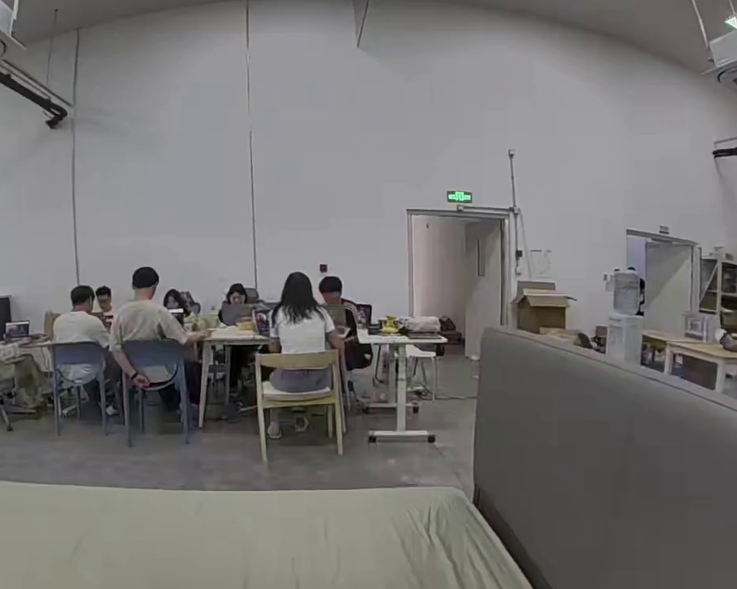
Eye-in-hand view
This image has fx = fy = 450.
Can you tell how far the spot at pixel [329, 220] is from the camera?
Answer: Approximately 5.99 m
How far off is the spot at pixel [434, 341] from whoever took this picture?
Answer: Approximately 3.20 m
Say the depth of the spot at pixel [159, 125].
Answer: Approximately 5.62 m
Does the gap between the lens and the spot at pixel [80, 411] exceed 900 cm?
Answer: Nope
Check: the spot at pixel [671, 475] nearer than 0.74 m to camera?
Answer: Yep
